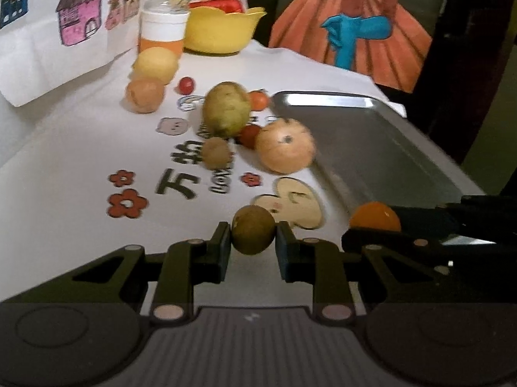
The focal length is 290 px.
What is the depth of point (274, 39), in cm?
91.1
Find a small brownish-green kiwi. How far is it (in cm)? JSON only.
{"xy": [253, 229], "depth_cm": 15.0}
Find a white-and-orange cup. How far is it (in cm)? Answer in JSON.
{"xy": [163, 27], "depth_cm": 41.9}
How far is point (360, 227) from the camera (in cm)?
14.8
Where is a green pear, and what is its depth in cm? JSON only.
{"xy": [226, 113], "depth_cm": 26.7}
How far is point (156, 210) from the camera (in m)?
0.198
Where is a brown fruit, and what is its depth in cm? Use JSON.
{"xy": [145, 95], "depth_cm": 29.0}
